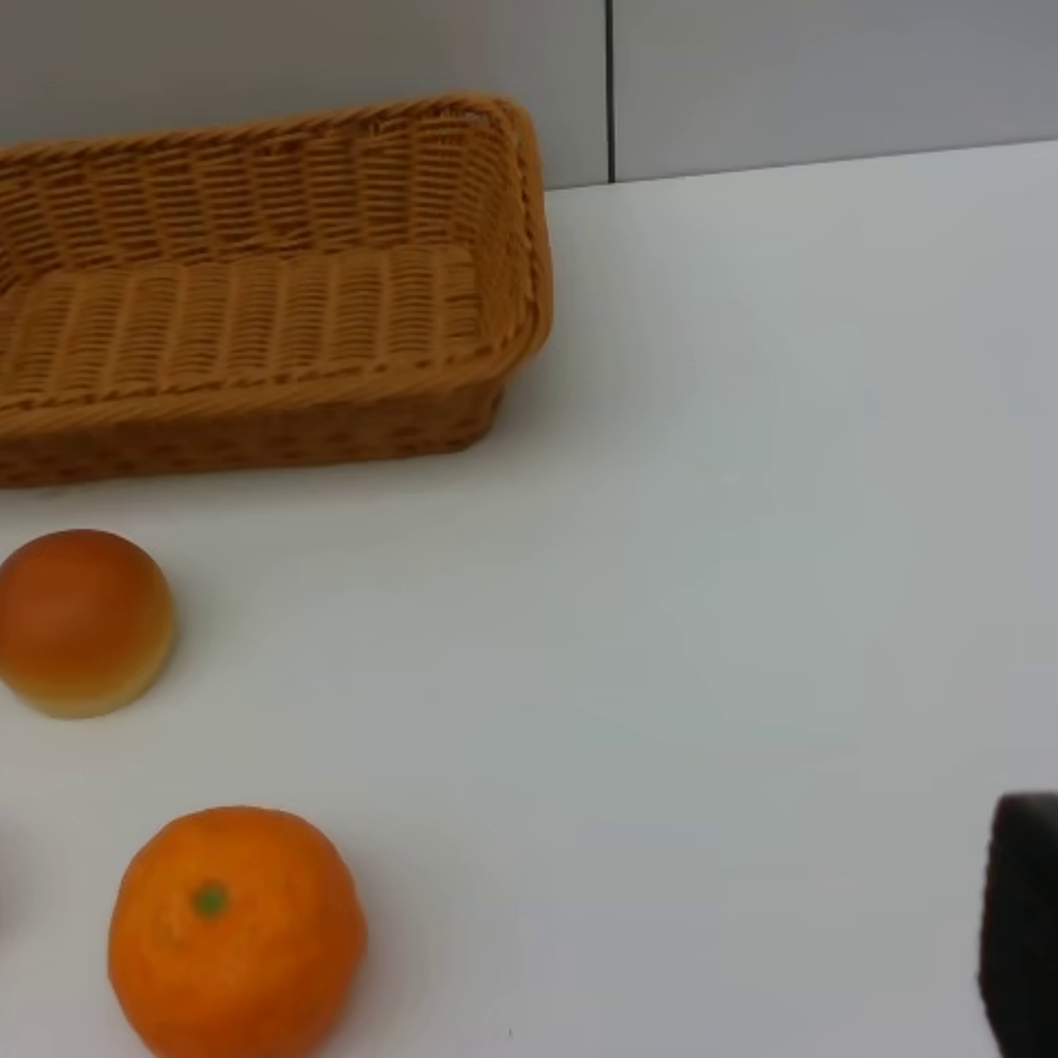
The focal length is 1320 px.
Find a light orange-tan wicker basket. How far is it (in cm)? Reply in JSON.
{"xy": [177, 430], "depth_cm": 51.9}
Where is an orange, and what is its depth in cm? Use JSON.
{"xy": [236, 937], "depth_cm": 35.5}
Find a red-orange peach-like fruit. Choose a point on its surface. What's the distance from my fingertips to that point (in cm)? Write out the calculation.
Where the fingertips would meet: pixel (488, 880), depth ≈ 12.0 cm
Red-orange peach-like fruit: pixel (76, 624), depth ≈ 44.9 cm
Ahead = object depth - fingertip depth = 44.9 - 12.0 = 32.9 cm
Right of the fingertips ≈ -12.6 cm
Down from the fingertips ≈ -0.2 cm
Total distance = √(ahead² + right² + down²) = √(32.9² + (-12.6)² + (-0.2)²) = 35.2 cm
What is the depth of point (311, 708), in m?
0.469
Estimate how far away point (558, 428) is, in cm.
55.5
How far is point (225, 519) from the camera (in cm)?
54.1
